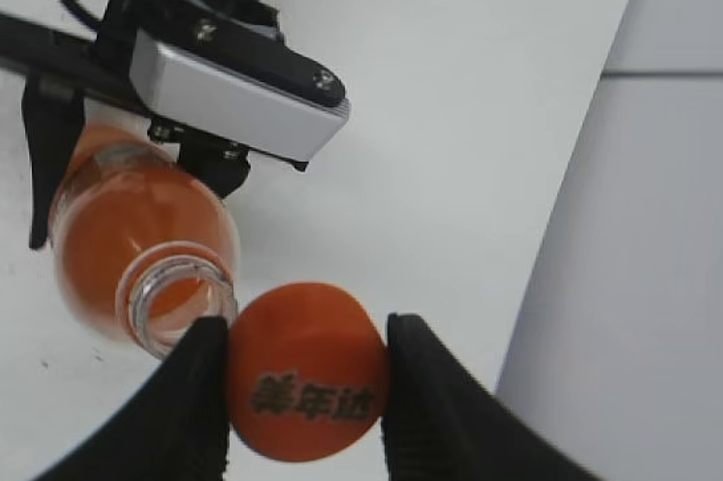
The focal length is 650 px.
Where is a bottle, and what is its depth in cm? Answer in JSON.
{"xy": [143, 237], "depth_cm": 19.7}
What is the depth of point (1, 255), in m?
0.36
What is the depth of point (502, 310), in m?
0.54
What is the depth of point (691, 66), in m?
0.51
